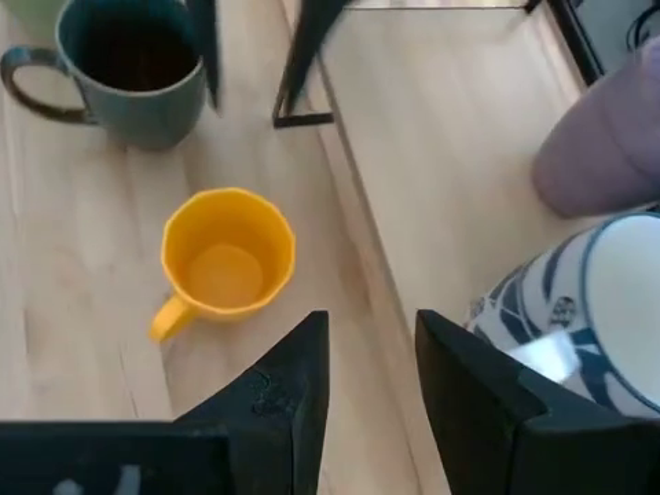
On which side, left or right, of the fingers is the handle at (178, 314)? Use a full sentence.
With the gripper as reference, the handle at (178, 314) sits to the left.
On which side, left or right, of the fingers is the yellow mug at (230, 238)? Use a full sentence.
With the gripper as reference, the yellow mug at (230, 238) sits to the left.
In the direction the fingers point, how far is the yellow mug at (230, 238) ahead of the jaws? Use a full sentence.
Only counting the approach direction, the yellow mug at (230, 238) is forward of the fingertip plane by 26.4 centimeters.
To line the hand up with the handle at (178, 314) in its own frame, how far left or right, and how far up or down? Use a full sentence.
The sideways and vertical offset from the gripper's axis to the handle at (178, 314) is 11.2 centimeters to the left and 8.5 centimeters down.
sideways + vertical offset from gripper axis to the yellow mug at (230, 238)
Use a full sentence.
In the end effector's frame, pointing the fingers straight at the yellow mug at (230, 238) calls for a shift of 10.0 centimeters to the left and 7.0 centimeters down.
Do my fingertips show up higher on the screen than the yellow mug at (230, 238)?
No.
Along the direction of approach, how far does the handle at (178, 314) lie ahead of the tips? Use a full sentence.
The forward distance from the fingertips along the gripper's axis to the handle at (178, 314) is 16.0 centimeters.
